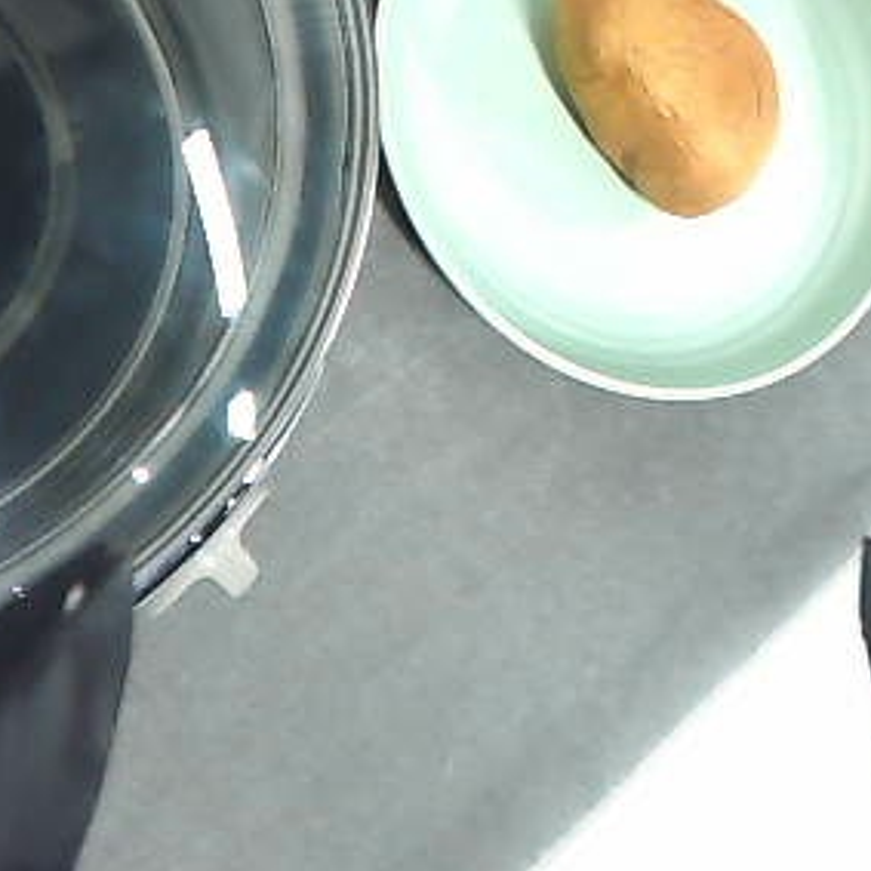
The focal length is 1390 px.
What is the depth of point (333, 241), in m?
0.299
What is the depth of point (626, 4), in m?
0.438
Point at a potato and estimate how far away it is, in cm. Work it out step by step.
Pixel: (672, 78)
Opposite edges: (592, 139), (728, 10)
Apparent span = √((728 − 592)² + (139 − 10)²) = 187 px
Physical span ≈ 6.0 cm
Distance from the camera = focal length × physical span ÷ apparent span = 1390 × 6.0 ÷ 187 = 44.6 cm
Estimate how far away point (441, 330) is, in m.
0.450
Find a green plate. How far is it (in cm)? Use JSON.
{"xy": [650, 303], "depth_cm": 47.6}
